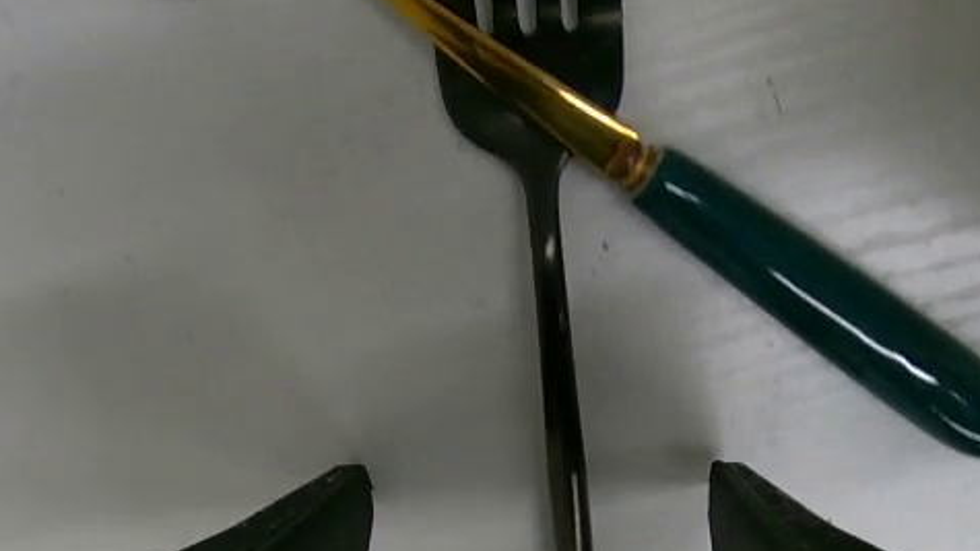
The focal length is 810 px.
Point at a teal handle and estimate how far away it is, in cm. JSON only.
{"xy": [813, 292], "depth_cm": 12.7}
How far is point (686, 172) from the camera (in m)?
0.12
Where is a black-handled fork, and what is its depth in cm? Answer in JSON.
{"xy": [584, 54], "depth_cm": 11.4}
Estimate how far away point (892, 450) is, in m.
0.15
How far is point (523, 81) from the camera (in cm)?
11.5
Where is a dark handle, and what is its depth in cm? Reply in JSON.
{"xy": [566, 452], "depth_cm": 14.6}
